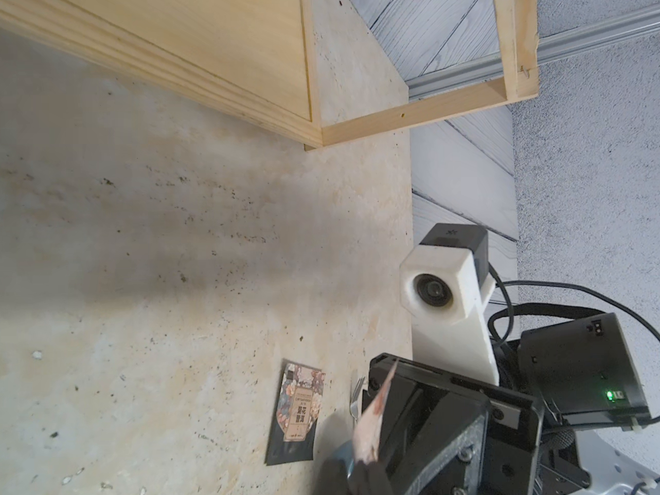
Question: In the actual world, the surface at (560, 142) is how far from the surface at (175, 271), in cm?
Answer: They're about 73.7 cm apart.

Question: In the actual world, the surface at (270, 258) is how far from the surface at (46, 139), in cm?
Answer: They're about 18.2 cm apart.

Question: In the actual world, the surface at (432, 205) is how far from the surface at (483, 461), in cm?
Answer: They're about 64.9 cm apart.

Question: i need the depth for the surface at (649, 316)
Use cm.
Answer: About 59.7 cm from the camera.

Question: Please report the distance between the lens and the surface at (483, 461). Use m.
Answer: Looks like 0.162 m.

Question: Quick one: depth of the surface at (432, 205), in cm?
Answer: 76.5 cm from the camera.

